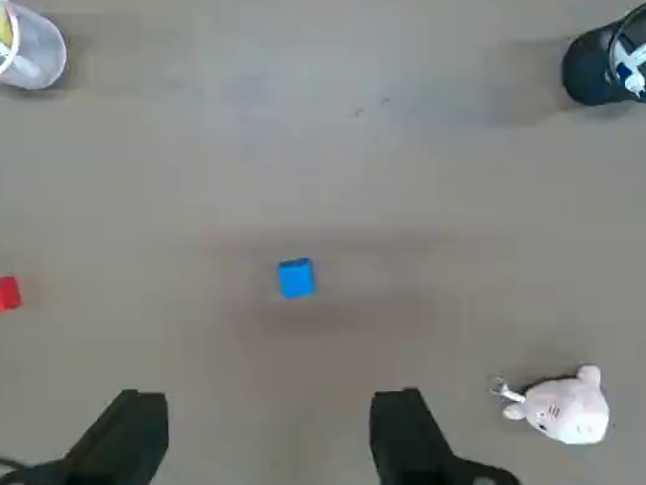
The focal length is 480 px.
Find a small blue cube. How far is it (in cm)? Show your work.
Position in the image: (295, 273)
Opposite edges: (293, 259), (299, 295)
Apparent span = √((299 - 293)² + (295 - 259)²) = 36 px
Actual span ≈ 4.3 cm
Distance = focal length · actual span / apparent span = 480 · 4.3 / 36 = 57.3 cm
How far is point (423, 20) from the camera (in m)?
0.52
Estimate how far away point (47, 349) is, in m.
0.61
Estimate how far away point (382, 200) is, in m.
0.56
